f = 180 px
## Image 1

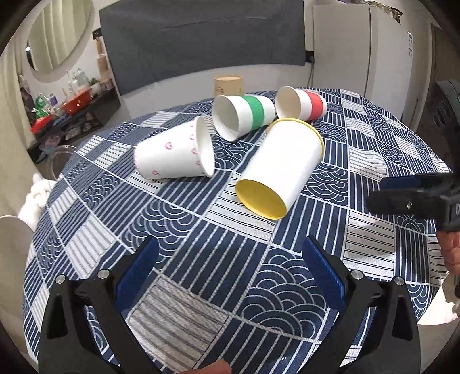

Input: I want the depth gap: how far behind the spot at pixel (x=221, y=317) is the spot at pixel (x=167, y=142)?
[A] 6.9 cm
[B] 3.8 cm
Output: [A] 6.9 cm
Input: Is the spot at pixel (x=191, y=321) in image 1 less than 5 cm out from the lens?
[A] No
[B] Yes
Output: [A] No
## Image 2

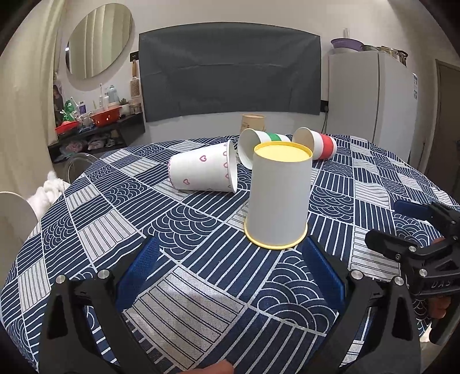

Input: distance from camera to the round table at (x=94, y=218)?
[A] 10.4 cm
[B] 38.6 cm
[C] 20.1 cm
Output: [C] 20.1 cm
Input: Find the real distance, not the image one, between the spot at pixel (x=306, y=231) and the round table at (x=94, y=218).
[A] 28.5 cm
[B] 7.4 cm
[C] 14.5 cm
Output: [A] 28.5 cm
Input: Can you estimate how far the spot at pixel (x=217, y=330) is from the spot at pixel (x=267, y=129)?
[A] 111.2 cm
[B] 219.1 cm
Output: [A] 111.2 cm
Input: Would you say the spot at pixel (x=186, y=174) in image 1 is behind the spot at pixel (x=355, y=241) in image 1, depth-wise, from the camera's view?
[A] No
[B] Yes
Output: [B] Yes
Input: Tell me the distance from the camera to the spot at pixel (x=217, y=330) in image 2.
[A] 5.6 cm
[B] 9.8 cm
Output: [B] 9.8 cm
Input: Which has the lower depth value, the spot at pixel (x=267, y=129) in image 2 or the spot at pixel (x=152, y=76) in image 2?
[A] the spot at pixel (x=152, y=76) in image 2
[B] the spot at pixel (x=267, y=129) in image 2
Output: [A] the spot at pixel (x=152, y=76) in image 2
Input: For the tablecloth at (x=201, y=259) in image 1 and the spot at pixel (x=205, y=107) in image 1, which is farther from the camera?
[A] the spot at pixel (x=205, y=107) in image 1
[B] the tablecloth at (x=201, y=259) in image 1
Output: [A] the spot at pixel (x=205, y=107) in image 1
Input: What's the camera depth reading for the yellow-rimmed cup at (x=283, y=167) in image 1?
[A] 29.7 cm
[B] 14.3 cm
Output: [B] 14.3 cm
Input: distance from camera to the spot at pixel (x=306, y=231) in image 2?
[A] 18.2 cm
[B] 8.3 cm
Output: [A] 18.2 cm
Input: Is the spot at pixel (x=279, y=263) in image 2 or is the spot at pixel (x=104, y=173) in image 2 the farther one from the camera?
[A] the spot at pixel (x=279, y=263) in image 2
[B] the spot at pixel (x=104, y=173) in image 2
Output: [B] the spot at pixel (x=104, y=173) in image 2
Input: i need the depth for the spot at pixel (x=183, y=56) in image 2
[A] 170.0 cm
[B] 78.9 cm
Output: [B] 78.9 cm
